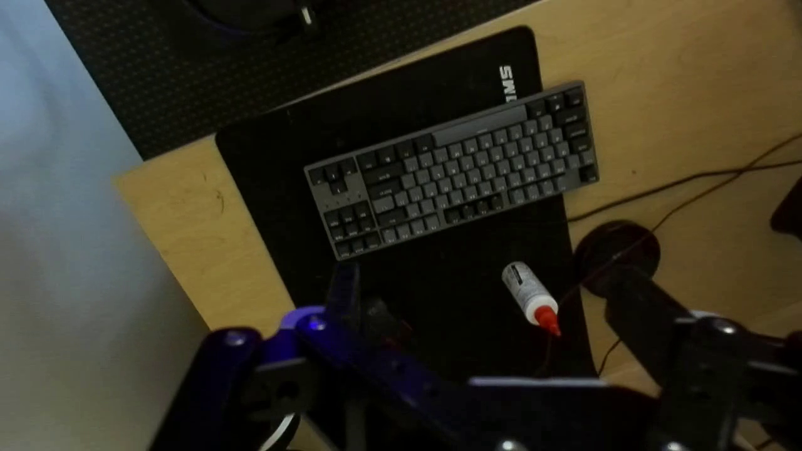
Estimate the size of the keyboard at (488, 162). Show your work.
Real span ~ 36.0 cm
Opposite edges: (320, 215), (591, 130)
Span in the image = sqrt((591 - 320)**2 + (215 - 130)**2) = 284 px
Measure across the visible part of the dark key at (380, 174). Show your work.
Real span ~ 5.2 cm
Opposite edges: (364, 179), (404, 168)
Span in the image = sqrt((404 - 364)**2 + (179 - 168)**2) = 41 px
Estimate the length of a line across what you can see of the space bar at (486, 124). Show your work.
Real span ~ 11.8 cm
Opposite edges: (434, 140), (526, 112)
Span in the image = sqrt((526 - 434)**2 + (140 - 112)**2) = 96 px
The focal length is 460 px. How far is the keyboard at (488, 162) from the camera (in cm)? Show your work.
Depth = focal length * real span / span in the image = 460 * 36.0 / 284 = 58.3 cm
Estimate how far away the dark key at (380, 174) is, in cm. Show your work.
Depth = focal length * real span / span in the image = 460 * 5.2 / 41 = 58.3 cm
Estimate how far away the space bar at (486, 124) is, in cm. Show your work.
Depth = focal length * real span / span in the image = 460 * 11.8 / 96 = 56.5 cm
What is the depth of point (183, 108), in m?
1.32
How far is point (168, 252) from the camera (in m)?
0.62
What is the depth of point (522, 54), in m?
0.56
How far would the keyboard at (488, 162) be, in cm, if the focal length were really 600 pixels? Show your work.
Depth = focal length * real span / span in the image = 600 * 36.0 / 284 = 76.1 cm
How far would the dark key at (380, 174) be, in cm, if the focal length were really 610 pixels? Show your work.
Depth = focal length * real span / span in the image = 610 * 5.2 / 41 = 77.4 cm
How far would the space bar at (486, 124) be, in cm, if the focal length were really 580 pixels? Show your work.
Depth = focal length * real span / span in the image = 580 * 11.8 / 96 = 71.3 cm
